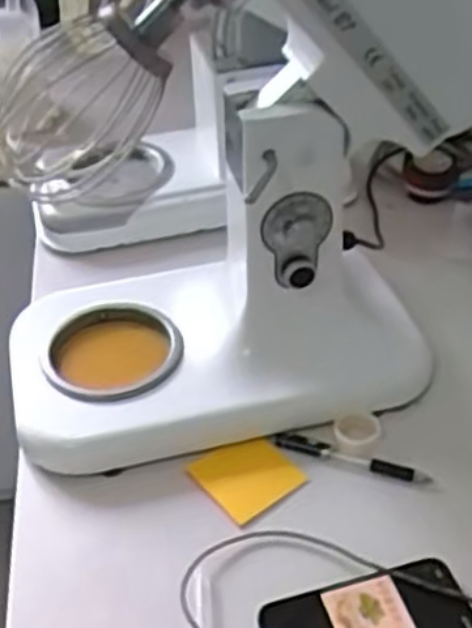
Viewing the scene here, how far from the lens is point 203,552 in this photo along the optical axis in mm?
680

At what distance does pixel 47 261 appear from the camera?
1015 millimetres

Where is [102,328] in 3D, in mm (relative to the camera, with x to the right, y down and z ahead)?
(-133, 14, 853)

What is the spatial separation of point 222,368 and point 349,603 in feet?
0.74

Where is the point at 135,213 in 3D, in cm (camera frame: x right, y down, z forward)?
(-11.9, -11.9, 100.9)

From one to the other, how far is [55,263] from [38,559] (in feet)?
1.33

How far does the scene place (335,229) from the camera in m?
0.76

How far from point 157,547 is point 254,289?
0.23 m

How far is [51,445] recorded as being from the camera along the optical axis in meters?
0.75

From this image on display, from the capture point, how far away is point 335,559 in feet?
2.21

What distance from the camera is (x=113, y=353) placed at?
33.67 inches

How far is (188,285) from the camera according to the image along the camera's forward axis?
3.009 feet

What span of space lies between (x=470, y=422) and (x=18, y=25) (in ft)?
2.74

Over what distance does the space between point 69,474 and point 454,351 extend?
14.92 inches

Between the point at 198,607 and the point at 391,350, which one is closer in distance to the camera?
the point at 198,607

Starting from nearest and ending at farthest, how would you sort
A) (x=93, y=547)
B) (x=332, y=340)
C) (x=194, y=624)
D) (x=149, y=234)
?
(x=194, y=624)
(x=93, y=547)
(x=332, y=340)
(x=149, y=234)

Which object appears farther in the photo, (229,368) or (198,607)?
(229,368)

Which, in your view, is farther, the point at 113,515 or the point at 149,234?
the point at 149,234

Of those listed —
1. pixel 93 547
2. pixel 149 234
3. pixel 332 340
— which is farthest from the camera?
pixel 149 234

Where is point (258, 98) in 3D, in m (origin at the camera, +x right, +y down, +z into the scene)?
(0.019, -0.180, 0.708)

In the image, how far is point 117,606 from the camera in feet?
2.13

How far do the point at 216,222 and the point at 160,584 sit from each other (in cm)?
47.4

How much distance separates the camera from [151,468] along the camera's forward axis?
29.66 inches
